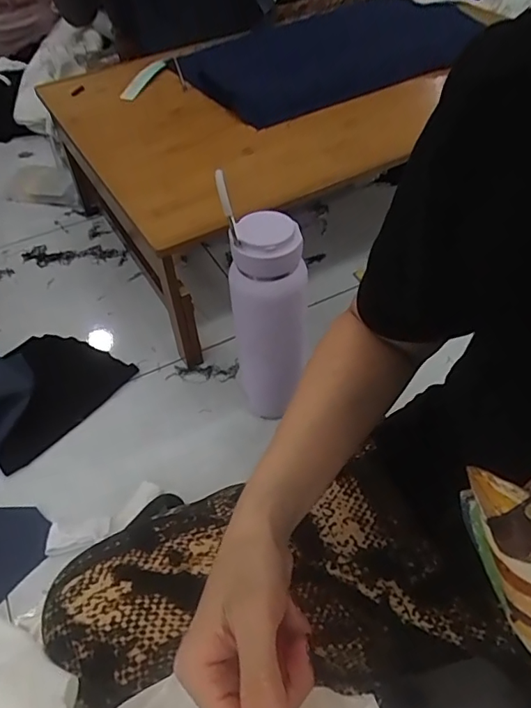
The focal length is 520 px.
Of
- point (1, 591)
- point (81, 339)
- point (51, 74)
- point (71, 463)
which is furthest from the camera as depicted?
point (51, 74)

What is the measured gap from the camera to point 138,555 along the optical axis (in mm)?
401

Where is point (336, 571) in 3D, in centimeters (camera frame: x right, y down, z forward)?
(5.4, 16.5, 39.3)

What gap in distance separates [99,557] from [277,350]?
274 mm

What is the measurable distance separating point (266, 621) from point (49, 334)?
0.606 metres

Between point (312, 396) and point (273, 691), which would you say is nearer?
point (273, 691)

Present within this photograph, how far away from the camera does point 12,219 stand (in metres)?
0.920

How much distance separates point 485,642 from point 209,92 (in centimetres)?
73.8

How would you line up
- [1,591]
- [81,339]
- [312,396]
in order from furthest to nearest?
[81,339]
[1,591]
[312,396]

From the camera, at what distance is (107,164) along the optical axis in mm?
608

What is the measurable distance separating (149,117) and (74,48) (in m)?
0.662

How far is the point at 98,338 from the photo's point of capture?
2.378ft

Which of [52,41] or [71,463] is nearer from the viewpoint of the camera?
[71,463]

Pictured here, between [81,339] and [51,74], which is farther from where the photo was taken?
[51,74]

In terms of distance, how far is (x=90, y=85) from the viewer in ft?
2.537

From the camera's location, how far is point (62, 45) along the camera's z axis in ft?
3.950

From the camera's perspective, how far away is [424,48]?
820mm

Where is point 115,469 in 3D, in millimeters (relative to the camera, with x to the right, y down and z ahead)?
(-171, 131, 591)

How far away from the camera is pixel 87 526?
54.6 cm

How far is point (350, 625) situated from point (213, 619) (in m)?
0.172

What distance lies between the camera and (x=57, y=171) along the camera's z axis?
101.7 centimetres

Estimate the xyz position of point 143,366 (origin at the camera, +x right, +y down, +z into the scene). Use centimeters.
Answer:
(-16.5, 1.7, 70.0)

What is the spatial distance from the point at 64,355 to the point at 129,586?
40.9 cm
